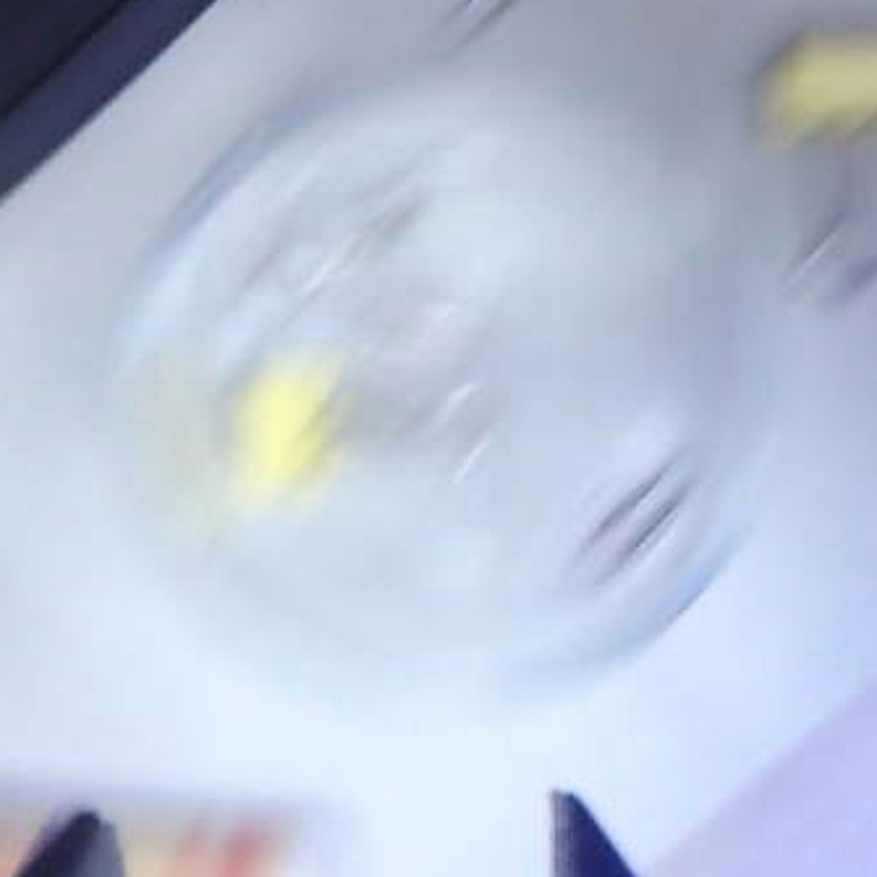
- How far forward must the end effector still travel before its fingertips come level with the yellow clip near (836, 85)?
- approx. 16.8 cm
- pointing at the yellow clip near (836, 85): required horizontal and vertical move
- right 8.4 cm, then up 1.3 cm
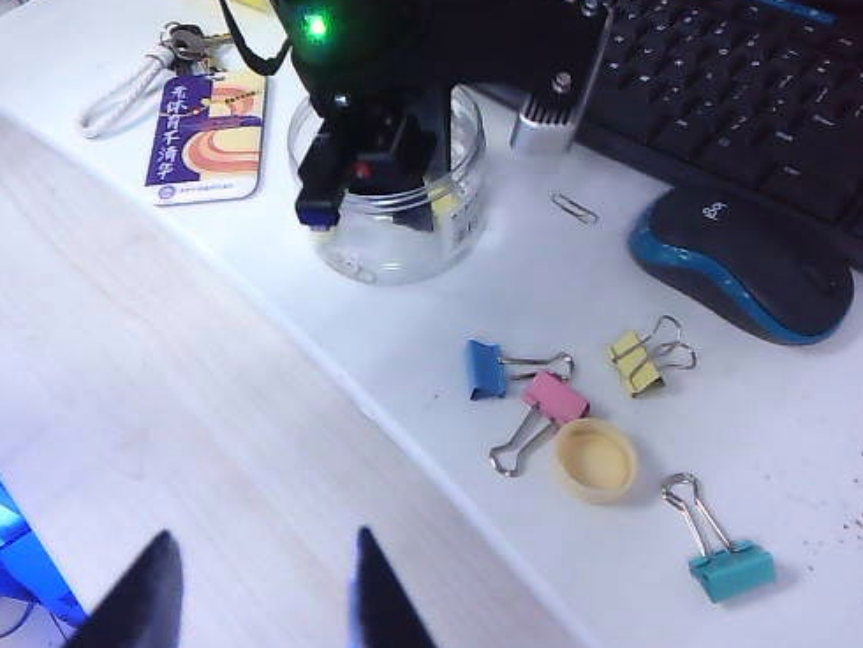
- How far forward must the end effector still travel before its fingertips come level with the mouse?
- approx. 24.0 cm
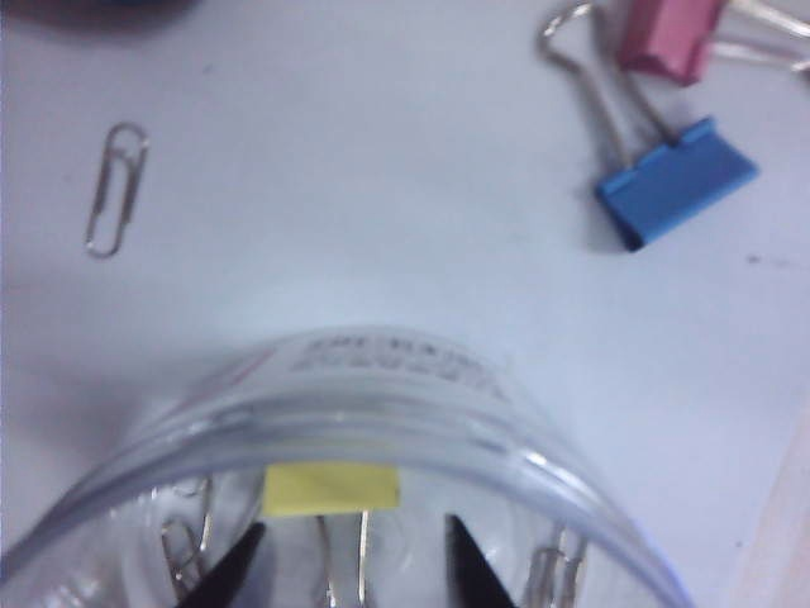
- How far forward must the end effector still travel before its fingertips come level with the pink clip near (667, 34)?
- approx. 5.4 cm
